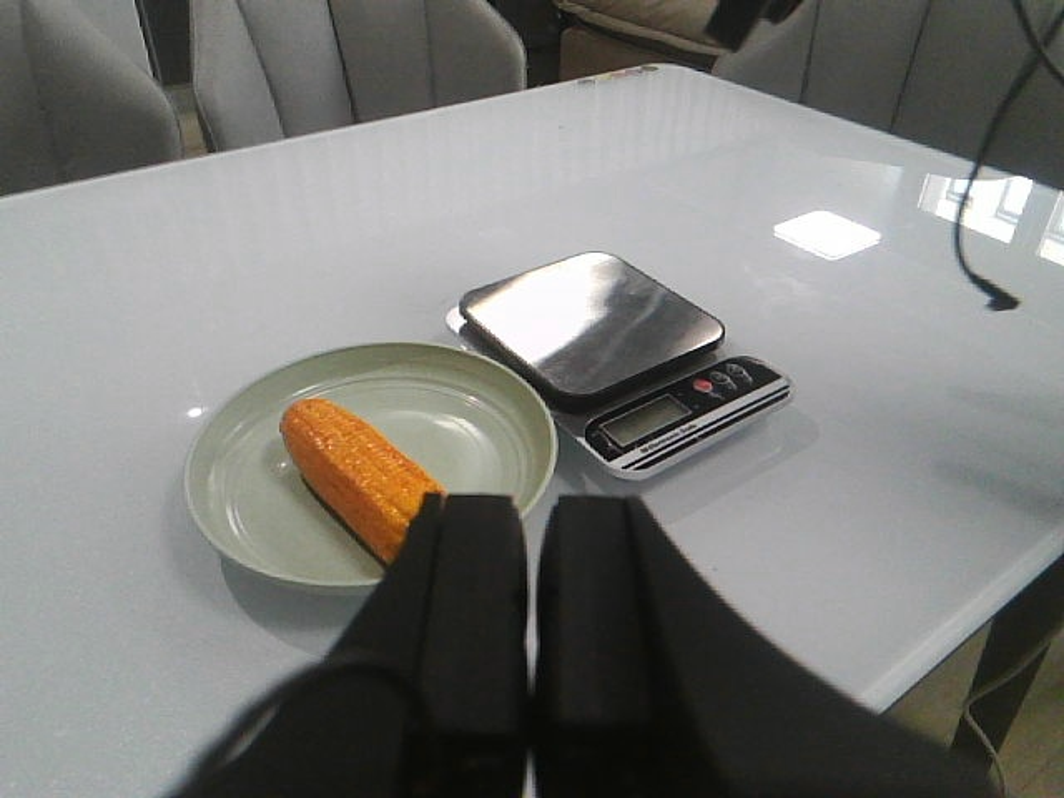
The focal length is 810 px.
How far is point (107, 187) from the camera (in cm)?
80.0
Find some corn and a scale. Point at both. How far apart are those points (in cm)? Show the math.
Corn: pixel (349, 464), depth ≈ 40.7 cm
Scale: pixel (625, 361), depth ≈ 49.7 cm
Offset in the image plane ≈ 15.7 cm
Depth offset = 49.7 - 40.7 = 9.0 cm
Distance = √(offset in the image plane² + depth offset²) = √(15.7² + 9.0²) = 18.1 cm
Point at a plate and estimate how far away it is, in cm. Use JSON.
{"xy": [449, 406], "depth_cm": 50.1}
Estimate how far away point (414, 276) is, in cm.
65.9
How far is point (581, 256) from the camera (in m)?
0.604
